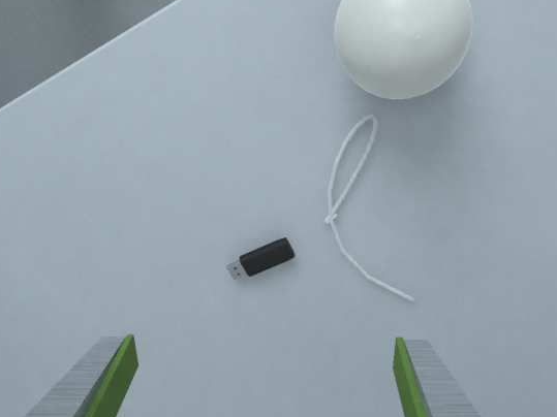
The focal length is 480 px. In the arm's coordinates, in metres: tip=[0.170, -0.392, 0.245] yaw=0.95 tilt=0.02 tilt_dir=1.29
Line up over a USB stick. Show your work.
USB stick: pixel (261, 259)
Where the gripper would land: (281, 146)
Error right in the image ≈ -0.015 m
Error up in the image ≈ -0.082 m
Image right, in the arm's axes = (cos(yaw), sin(yaw)) = (cos(0.95), sin(0.95)) = (0.582, 0.813)
Image up, in the arm's axes = (-sin(yaw), cos(yaw)) = (-0.813, 0.582)
Move = error right · image right + error up · image up = -0.015 · (0.582, 0.813) + (-0.082) · (-0.813, 0.582) = (0.058, -0.060) m
Target = tip + move = (0.170, -0.392) + (0.058, -0.060) = (0.228, -0.452) m
Length of the move = √(0.058² + (-0.060)²) = 0.083 m
Lined up before moving (within 0.02 m)? 0.083 ≥ 0.02, so no
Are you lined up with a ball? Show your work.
Ball: pixel (403, 27)
Where the gripper would land: (281, 146)
Error right in the image ≈ 0.061 m
Error up in the image ≈ 0.078 m
Image right, in the arm's axes = (cos(yaw), sin(yaw)) = (cos(0.95), sin(0.95)) = (0.582, 0.813)
Image up, in the arm's axes = (-sin(yaw), cos(yaw)) = (-0.813, 0.582)
Move = error right · image right + error up · image up = 0.061 · (0.582, 0.813) + 0.078 · (-0.813, 0.582) = (-0.028, 0.095) m
Target = tip + move = (0.170, -0.392) + (-0.028, 0.095) = (0.142, -0.297) m
Length of the move = √((-0.028)² + 0.095²) = 0.099 m
Lined up (within 0.02 m)? 0.099 ≥ 0.02, so no
